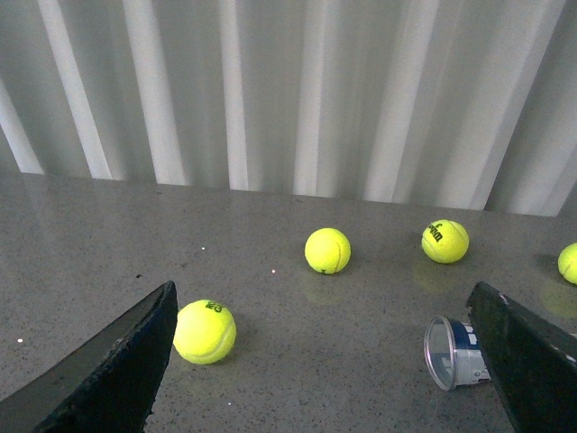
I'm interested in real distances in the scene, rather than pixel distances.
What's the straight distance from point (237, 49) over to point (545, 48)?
49.3 cm
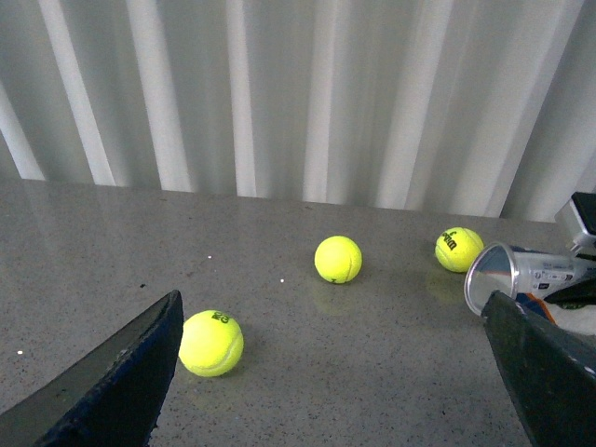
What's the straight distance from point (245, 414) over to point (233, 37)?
52.8 cm
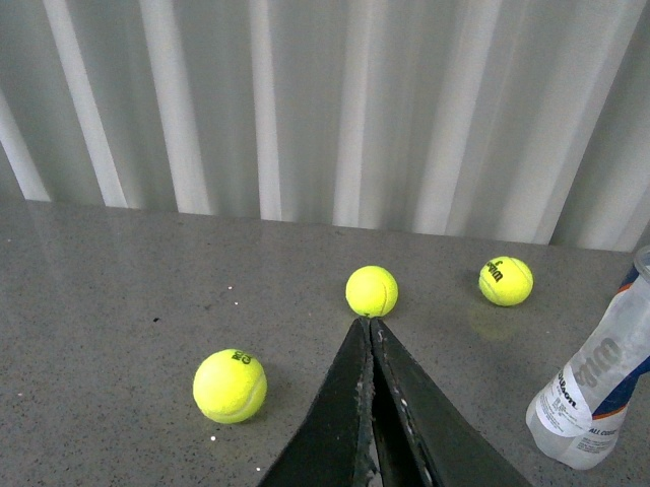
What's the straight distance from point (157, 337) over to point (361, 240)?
36.3 cm
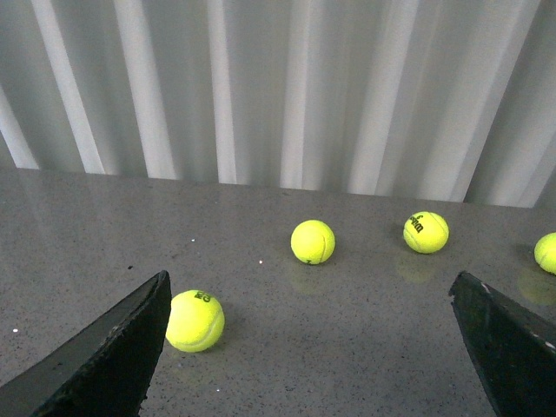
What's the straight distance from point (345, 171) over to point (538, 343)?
66.4 cm
